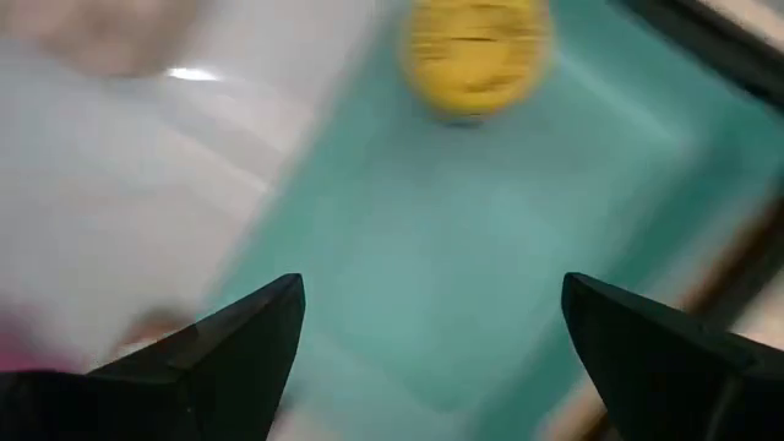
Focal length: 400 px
To center the yellow lid on the gripper's axis, what sideways and vertical motion is required?
Answer: For a straight-on approach to the yellow lid, shift the end effector 0.7 inches right and 2.6 inches up.
How far forward along the gripper's pointing direction does the yellow lid sit relative to the gripper's fingertips?
Answer: The forward offset of the yellow lid from the gripper's fingertips along the approach axis is 2.3 inches.
